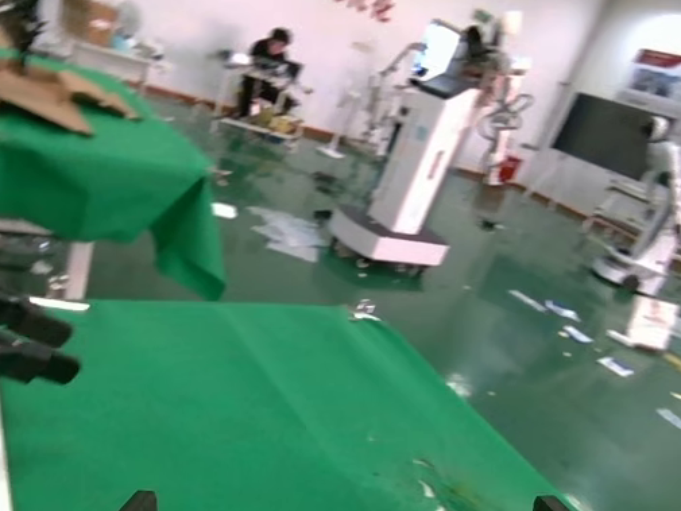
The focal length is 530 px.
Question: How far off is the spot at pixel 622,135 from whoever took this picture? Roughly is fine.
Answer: The depth is 5.85 metres.

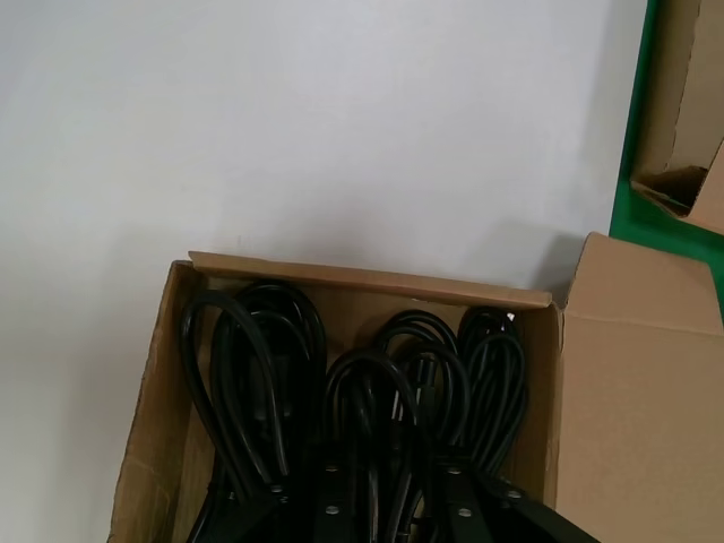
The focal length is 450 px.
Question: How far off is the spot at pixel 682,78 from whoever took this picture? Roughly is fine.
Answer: The depth is 0.26 metres.

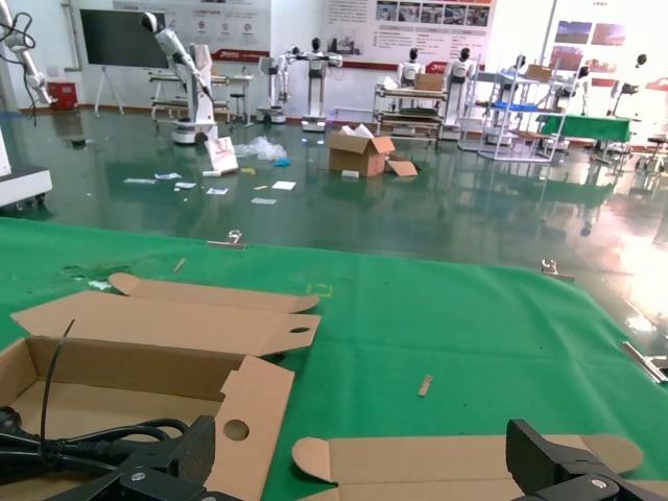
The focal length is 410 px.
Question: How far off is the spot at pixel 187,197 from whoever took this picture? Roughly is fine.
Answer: The depth is 3.25 metres.

